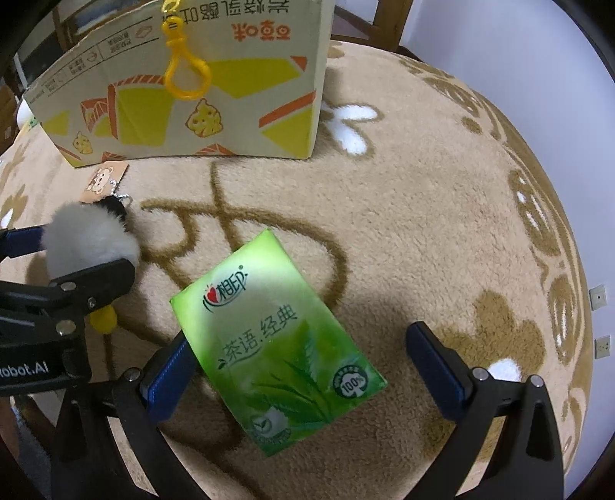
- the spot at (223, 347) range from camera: 7.3 cm.
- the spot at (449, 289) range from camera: 11.5 cm.
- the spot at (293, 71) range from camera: 8.3 cm.
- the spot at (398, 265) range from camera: 11.8 cm.
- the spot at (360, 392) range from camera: 6.7 cm.
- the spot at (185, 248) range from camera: 11.5 cm.
